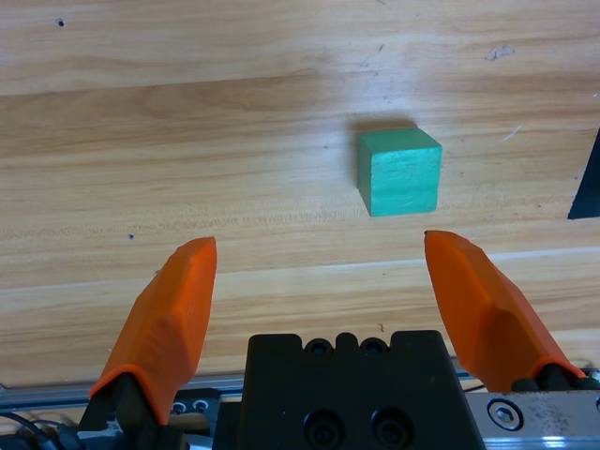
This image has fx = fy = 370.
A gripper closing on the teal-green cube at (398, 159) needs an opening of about 1.9 in.
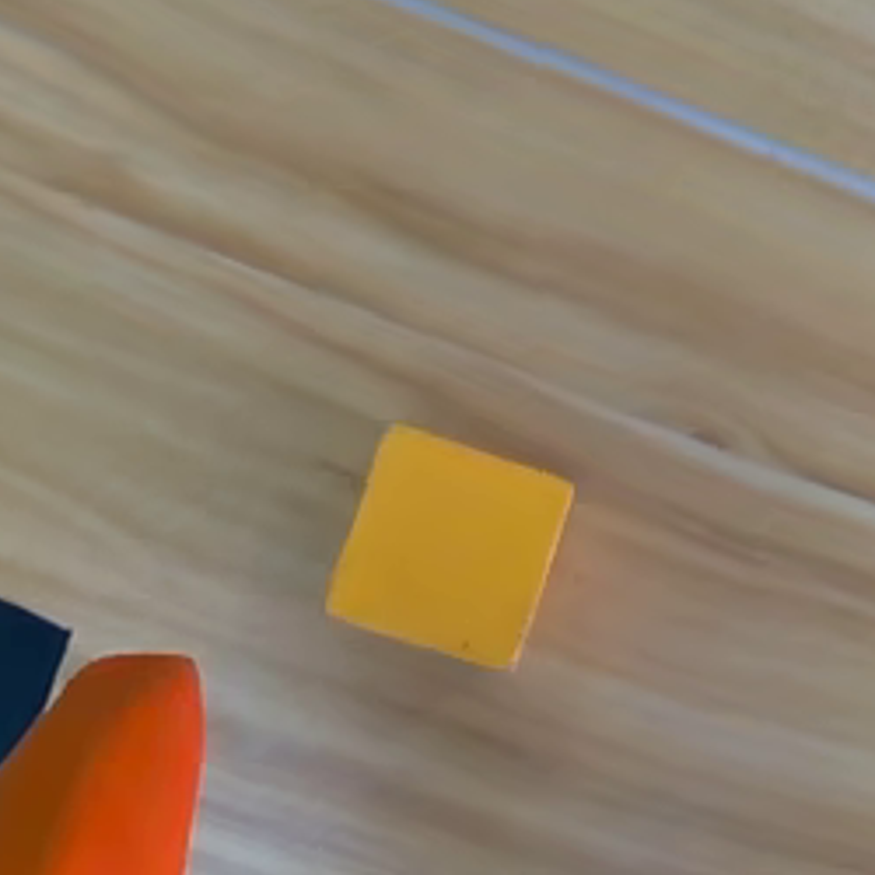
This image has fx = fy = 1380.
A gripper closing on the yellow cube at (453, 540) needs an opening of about 1.5 in.
